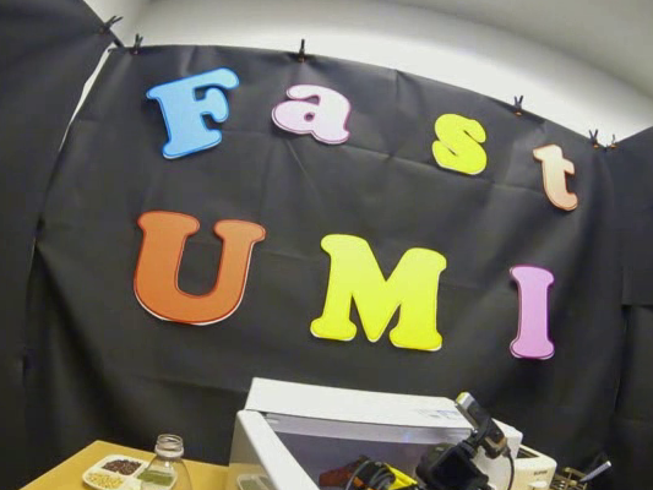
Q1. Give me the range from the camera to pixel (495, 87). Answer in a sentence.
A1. From where the picture was taken, pixel (495, 87) is about 131.6 cm away.

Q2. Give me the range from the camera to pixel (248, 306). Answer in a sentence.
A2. From where the picture was taken, pixel (248, 306) is about 85.1 cm away.

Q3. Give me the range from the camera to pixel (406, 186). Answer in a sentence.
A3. From where the picture was taken, pixel (406, 186) is about 103.8 cm away.

